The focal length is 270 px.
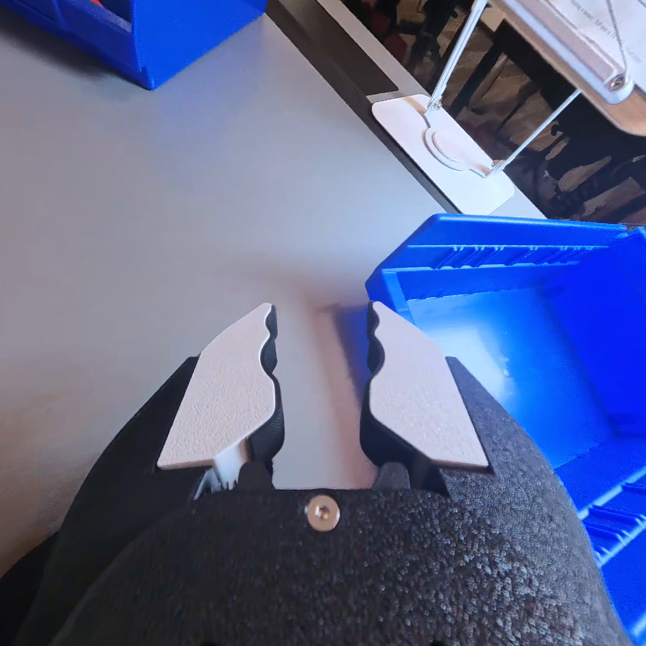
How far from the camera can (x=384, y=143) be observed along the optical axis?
14.47 inches

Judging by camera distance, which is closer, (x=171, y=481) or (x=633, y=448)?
(x=171, y=481)

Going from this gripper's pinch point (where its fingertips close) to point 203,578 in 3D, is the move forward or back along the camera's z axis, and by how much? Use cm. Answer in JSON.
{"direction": "back", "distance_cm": 10.2}

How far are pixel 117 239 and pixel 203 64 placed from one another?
0.25 meters

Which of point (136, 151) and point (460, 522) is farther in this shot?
point (136, 151)

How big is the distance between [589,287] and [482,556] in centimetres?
41.0

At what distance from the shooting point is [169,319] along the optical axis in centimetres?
19.5

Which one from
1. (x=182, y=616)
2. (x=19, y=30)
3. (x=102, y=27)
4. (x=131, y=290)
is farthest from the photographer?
(x=19, y=30)

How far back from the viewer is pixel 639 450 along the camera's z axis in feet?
0.84

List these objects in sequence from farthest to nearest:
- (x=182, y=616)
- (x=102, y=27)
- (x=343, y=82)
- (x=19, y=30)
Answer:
1. (x=343, y=82)
2. (x=19, y=30)
3. (x=102, y=27)
4. (x=182, y=616)

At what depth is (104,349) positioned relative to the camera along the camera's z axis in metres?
0.17

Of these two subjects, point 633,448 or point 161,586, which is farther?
point 633,448

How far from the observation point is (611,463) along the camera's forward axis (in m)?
0.24

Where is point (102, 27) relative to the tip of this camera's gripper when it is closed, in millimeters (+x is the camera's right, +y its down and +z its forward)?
(-177, -230, 74)

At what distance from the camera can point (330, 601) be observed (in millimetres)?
40

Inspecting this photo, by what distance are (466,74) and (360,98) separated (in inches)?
126.63

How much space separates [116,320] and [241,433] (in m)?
0.17

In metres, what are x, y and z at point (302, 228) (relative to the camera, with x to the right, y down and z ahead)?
(-0.020, -0.093, 0.266)

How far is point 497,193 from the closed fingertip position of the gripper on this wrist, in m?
0.42

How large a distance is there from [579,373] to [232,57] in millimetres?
559

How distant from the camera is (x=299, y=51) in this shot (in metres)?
0.39

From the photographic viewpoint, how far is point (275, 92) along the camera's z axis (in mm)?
332

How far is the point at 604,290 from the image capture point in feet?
1.02

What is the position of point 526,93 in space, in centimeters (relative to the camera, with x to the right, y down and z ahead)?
(131.9, -148.9, 175.5)

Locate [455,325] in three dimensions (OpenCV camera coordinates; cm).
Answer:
(13.7, 0.3, 28.1)

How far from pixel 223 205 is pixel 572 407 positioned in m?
0.41

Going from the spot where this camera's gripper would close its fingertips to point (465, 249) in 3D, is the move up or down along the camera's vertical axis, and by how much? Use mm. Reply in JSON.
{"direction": "up", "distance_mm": 49}
